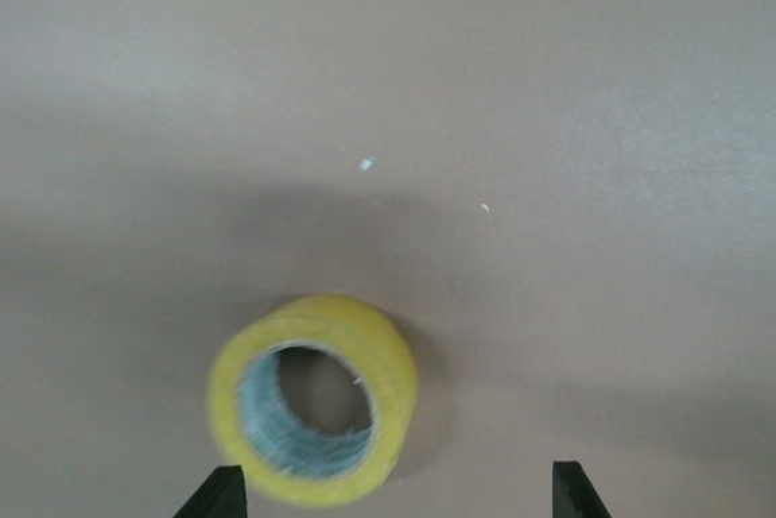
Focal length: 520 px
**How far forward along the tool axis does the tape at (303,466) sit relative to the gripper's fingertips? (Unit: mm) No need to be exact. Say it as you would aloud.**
one hundred nineteen millimetres

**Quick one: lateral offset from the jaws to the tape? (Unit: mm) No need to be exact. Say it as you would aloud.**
sixty millimetres left

